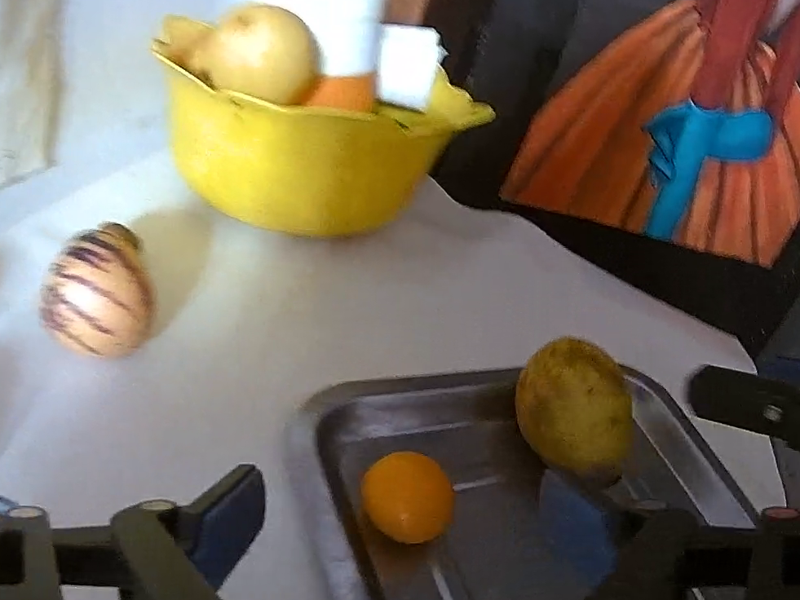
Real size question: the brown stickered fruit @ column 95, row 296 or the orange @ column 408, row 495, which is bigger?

brown stickered fruit

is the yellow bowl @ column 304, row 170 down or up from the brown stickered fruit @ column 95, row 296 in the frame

up

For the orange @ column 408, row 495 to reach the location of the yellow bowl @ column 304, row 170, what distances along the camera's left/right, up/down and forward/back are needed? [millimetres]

left 54 / up 142 / forward 107

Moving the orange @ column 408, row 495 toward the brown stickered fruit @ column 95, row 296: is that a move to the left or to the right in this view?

left

